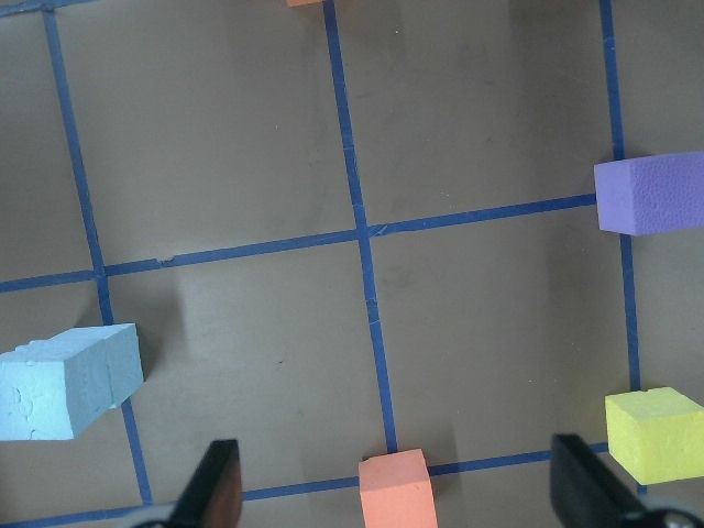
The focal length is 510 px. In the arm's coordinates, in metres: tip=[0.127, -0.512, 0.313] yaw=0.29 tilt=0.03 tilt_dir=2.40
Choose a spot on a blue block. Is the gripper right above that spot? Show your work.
Blue block: at (62, 380)
Spot straight below the gripper: (373, 302)
Error right in the picture ~ -0.226 m
Error up in the picture ~ -0.035 m
Picture right, in the arm's axes = (cos(yaw), sin(yaw)) = (cos(0.29), sin(0.29)) = (0.958, 0.286)
Picture up, in the arm's axes = (-sin(yaw), cos(yaw)) = (-0.286, 0.958)
Move = error right * picture right + error up * picture up = -0.226 * (0.958, 0.286) + (-0.035) * (-0.286, 0.958) = (-0.206, -0.098) m
New position = tip + move = (0.127, -0.512) + (-0.206, -0.098) = (-0.079, -0.610) m
Length of the move = sqrt((-0.206)**2 + (-0.098)**2) = 0.228 m
Lined up (within 0.02 m)? 0.228 >= 0.02, so no
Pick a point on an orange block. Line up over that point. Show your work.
Orange block: at (394, 481)
Spot straight below the gripper: (373, 302)
Error right in the picture ~ 0.015 m
Error up in the picture ~ -0.150 m
Picture right, in the arm's axes = (cos(yaw), sin(yaw)) = (cos(0.29), sin(0.29)) = (0.958, 0.286)
Picture up, in the arm's axes = (-sin(yaw), cos(yaw)) = (-0.286, 0.958)
Move = error right * picture right + error up * picture up = 0.015 * (0.958, 0.286) + (-0.150) * (-0.286, 0.958) = (0.057, -0.139) m
New position = tip + move = (0.127, -0.512) + (0.057, -0.139) = (0.184, -0.651) m
Length of the move = sqrt(0.057**2 + (-0.139)**2) = 0.150 m
Lined up already (within 0.02 m)? 0.150 >= 0.02, so no
